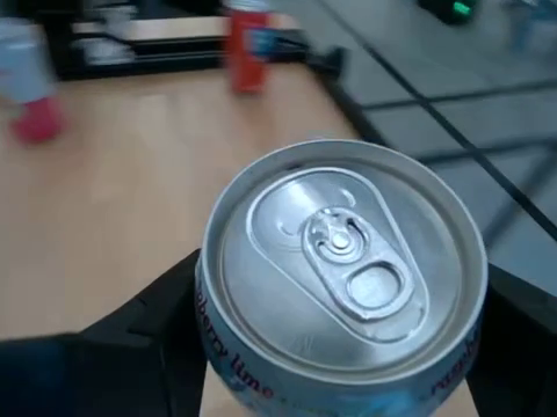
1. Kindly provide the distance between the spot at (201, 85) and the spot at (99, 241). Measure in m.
0.298
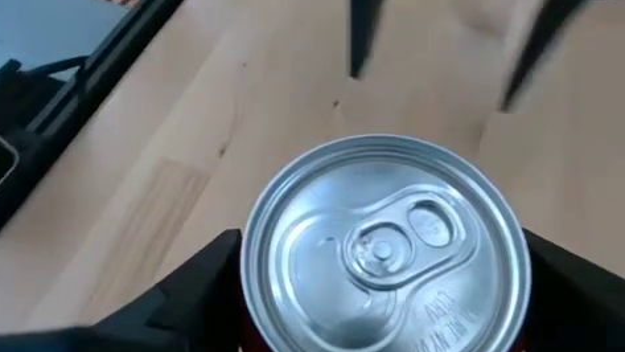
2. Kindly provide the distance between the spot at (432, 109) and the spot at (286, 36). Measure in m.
0.113
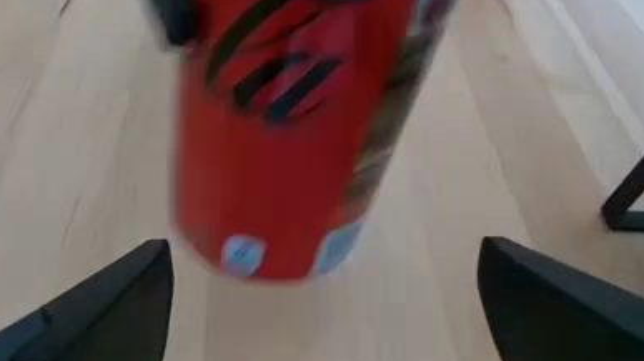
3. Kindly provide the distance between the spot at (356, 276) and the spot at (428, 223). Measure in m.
0.045
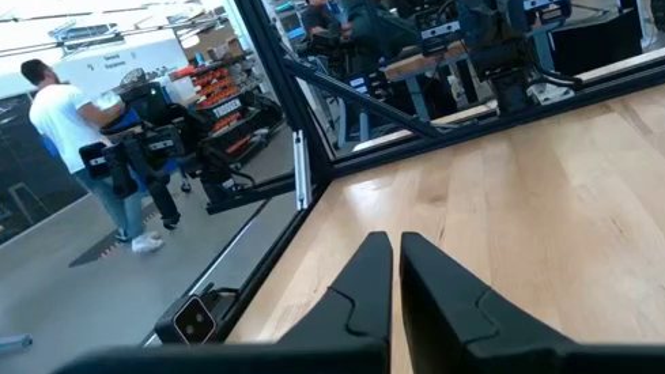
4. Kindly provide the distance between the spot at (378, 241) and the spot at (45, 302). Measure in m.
4.177
